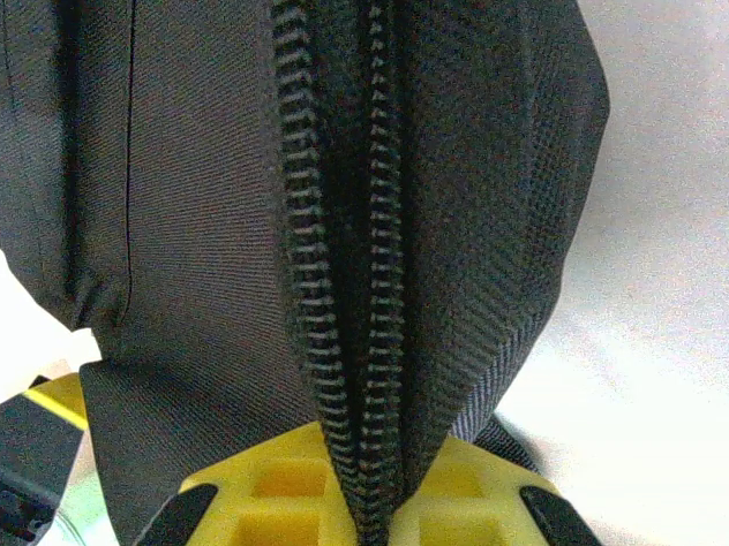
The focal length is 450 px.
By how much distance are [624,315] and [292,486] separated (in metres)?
0.090

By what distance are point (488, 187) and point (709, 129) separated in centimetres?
6.1

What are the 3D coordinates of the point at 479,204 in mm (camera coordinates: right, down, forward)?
(16, -10, 63)

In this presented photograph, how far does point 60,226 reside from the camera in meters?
0.227

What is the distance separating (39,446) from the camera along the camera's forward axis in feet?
0.710

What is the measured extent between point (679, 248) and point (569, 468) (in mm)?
75

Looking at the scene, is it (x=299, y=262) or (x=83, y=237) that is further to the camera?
(x=83, y=237)

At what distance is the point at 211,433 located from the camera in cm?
16.7

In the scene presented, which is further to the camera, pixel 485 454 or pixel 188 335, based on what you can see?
pixel 188 335

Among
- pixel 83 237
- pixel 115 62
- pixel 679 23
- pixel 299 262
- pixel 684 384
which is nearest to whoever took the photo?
pixel 299 262

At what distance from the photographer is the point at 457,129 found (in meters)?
0.061

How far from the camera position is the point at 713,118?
8.9cm

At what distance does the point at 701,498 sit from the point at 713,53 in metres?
0.105

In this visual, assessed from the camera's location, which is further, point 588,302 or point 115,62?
point 115,62

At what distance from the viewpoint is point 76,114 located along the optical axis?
19.9 cm

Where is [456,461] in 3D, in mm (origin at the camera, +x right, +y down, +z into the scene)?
(15, 30, 72)

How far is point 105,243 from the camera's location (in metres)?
0.223

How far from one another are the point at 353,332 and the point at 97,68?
0.187m

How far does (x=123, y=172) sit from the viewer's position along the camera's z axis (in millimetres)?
198

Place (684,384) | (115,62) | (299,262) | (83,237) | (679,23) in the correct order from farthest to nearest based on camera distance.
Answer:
1. (83,237)
2. (115,62)
3. (684,384)
4. (679,23)
5. (299,262)

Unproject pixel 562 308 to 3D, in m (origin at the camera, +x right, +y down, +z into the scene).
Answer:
(0.054, 0.010, 0.123)

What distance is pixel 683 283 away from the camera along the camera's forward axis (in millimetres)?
102
